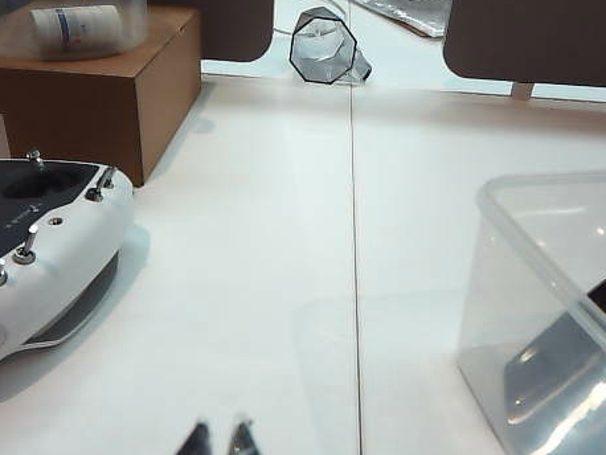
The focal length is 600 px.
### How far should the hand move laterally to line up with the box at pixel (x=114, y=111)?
left by 12.2 cm

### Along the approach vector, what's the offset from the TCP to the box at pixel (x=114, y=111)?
around 36.9 cm

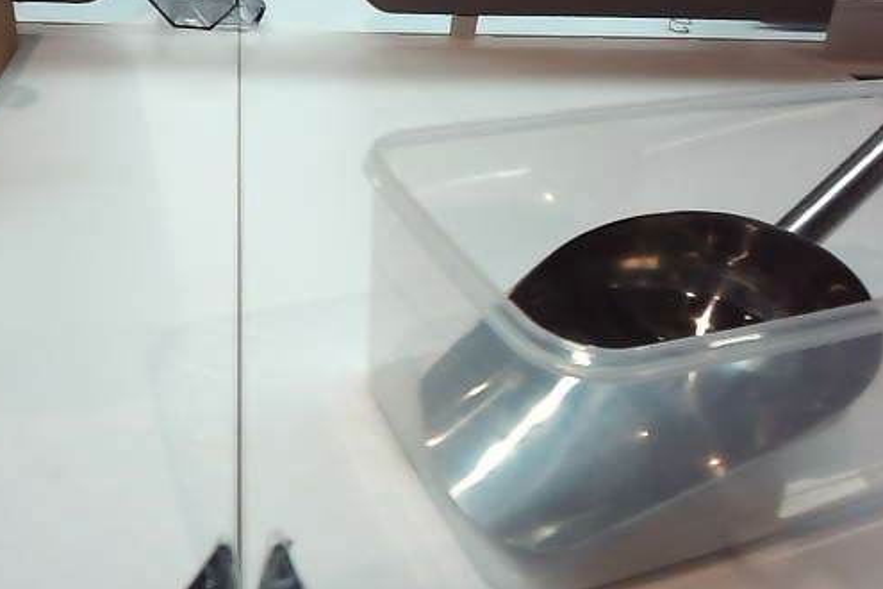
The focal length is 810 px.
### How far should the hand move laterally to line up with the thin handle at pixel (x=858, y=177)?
right by 23.9 cm

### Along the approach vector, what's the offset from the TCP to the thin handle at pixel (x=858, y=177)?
around 26.8 cm

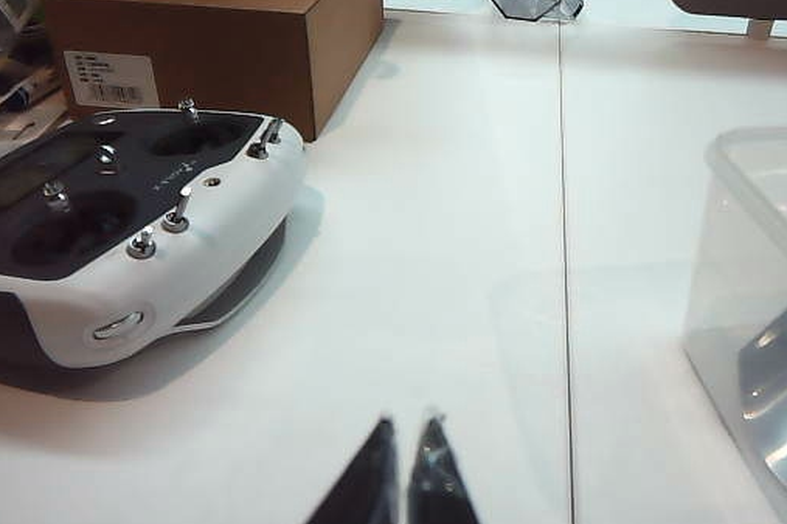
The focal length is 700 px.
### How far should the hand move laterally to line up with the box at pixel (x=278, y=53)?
left by 12.5 cm

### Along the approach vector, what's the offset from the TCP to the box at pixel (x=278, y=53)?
around 36.9 cm

